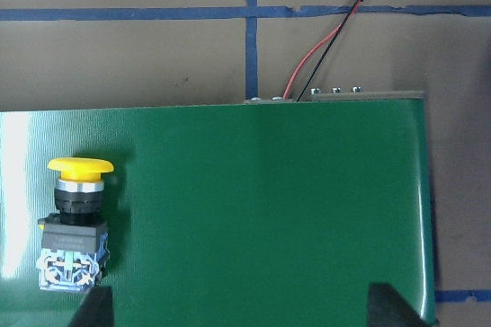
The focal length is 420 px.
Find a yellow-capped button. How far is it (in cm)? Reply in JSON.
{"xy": [75, 168], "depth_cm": 26.6}
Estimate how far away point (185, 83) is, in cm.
35.3
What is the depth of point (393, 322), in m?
0.124
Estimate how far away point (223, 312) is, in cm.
27.6
